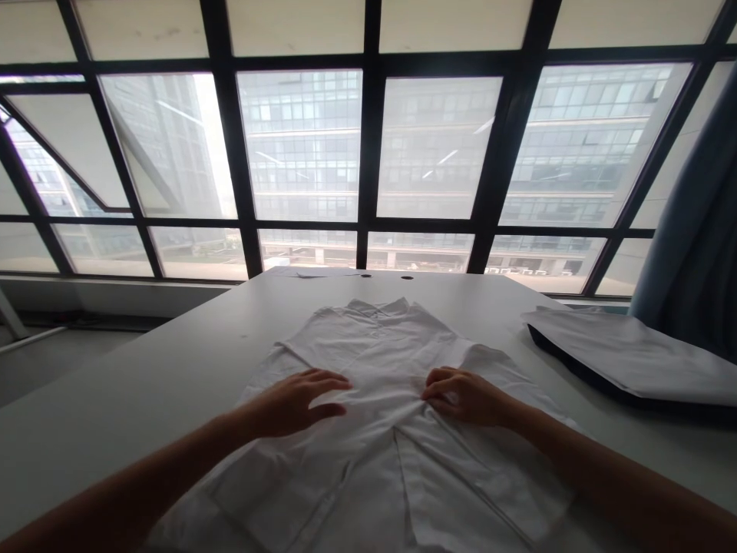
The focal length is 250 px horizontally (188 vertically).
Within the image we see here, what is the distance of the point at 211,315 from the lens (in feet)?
2.391

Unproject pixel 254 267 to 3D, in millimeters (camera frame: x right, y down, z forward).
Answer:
(-932, -94, 1945)

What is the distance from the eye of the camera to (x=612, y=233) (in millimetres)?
1860

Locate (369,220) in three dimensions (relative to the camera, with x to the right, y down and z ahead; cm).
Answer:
(0.4, -49.2, 163.6)

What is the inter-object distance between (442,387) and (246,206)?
1.859 m

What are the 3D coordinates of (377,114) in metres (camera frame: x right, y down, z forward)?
(0.044, -1.224, 1.417)

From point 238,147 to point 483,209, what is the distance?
1635mm

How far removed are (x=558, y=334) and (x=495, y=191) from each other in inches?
55.09

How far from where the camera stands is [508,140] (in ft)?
4.981

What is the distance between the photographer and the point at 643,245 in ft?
8.543

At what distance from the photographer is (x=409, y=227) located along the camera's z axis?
1.768m

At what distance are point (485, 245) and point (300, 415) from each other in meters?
1.812

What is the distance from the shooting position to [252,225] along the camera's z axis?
1763 mm

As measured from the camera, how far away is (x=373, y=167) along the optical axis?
151.8 centimetres

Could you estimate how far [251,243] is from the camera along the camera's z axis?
184.0cm

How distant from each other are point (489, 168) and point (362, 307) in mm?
1477

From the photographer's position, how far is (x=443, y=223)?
1.784 meters
